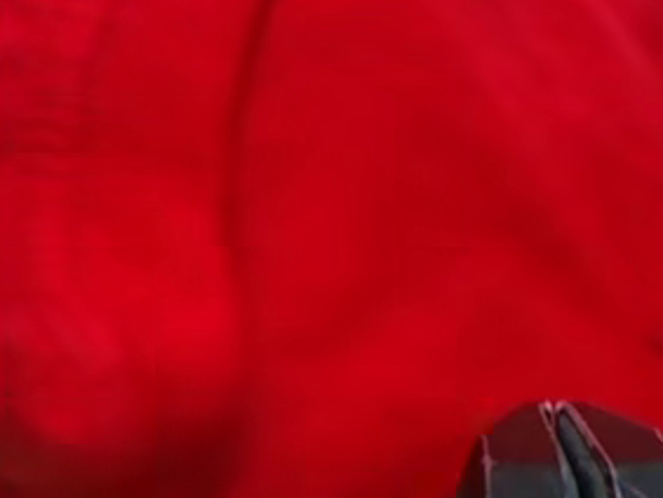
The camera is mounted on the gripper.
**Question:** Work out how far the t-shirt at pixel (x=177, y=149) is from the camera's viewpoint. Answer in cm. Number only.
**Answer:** 11.5

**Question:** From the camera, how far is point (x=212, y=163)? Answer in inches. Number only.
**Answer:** 4.5

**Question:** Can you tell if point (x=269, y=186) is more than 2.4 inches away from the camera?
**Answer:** Yes

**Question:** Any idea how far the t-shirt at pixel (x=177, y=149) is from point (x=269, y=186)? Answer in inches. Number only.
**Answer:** 0.5

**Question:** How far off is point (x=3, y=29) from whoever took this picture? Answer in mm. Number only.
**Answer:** 120

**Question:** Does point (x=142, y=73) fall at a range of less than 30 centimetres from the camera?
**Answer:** Yes

